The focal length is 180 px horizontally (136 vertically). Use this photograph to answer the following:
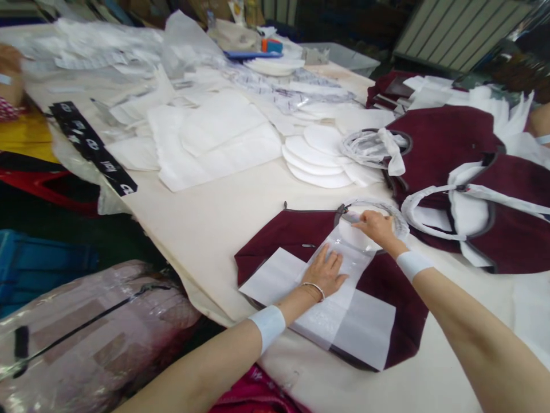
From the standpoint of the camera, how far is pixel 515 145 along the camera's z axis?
53.2cm

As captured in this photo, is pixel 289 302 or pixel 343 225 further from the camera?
pixel 343 225

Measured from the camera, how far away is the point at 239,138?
65.3 centimetres

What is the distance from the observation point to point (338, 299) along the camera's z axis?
0.405 meters

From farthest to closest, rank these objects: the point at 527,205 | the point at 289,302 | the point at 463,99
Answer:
the point at 463,99
the point at 527,205
the point at 289,302

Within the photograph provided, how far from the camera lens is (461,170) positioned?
1.510 feet

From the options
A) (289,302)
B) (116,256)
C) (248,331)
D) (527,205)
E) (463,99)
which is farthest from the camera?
(116,256)

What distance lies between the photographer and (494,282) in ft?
1.423

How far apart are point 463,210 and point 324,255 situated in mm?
482

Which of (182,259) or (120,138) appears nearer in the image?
(182,259)

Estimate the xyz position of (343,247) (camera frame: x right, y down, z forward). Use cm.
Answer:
(19.1, 15.2, 47.3)

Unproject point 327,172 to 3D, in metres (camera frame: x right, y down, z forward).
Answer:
(0.195, -0.164, 0.629)

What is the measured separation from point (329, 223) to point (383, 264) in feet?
0.679

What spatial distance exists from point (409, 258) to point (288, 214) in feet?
1.045

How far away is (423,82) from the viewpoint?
0.682m

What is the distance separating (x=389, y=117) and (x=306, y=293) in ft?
3.313

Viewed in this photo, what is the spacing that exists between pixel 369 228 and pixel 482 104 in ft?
2.852

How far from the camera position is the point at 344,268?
0.456m

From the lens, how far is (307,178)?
0.636m

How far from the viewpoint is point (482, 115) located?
0.509 metres

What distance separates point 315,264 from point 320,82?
132.9 centimetres

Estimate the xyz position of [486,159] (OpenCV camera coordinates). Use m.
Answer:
(0.658, -0.193, 0.447)
